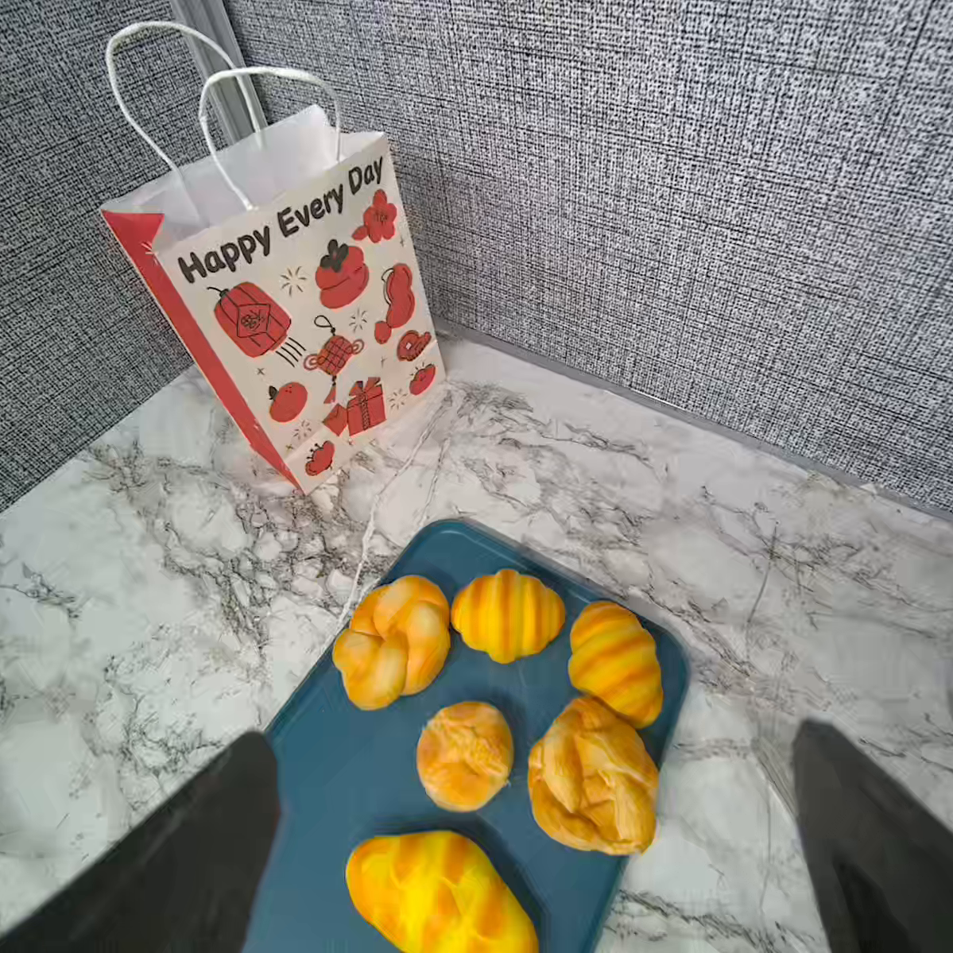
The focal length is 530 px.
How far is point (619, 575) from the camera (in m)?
0.49
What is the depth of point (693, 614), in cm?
46.4
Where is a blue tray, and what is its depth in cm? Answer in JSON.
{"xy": [348, 782], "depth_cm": 39.5}
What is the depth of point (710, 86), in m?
0.42
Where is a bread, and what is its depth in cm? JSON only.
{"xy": [428, 888], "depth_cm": 32.2}
